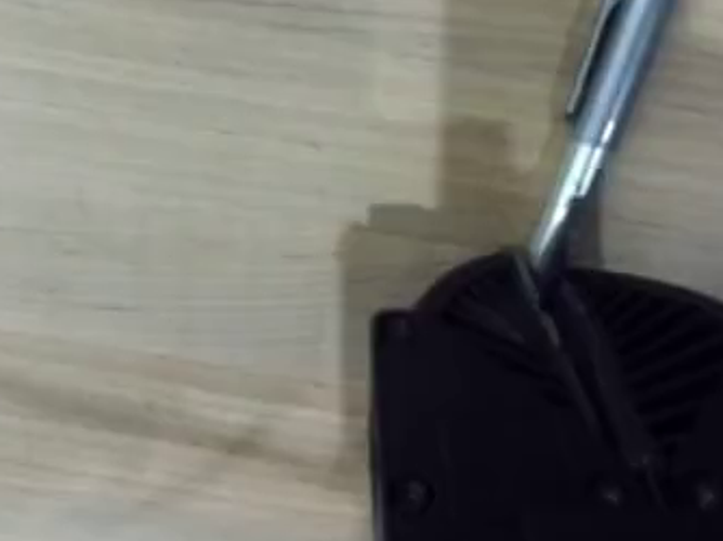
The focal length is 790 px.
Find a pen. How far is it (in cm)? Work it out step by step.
Location: (600, 100)
Edges: (571, 95), (624, 119)
Apparent size = √((624 − 571)² + (119 − 95)²) = 58 px
Actual size ≈ 1.4 cm
Depth = focal length × actual size ÷ apparent size = 790 × 1.4 ÷ 58 = 19.1 cm
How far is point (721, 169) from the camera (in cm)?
20.4
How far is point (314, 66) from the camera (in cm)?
19.5
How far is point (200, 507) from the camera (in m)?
0.230
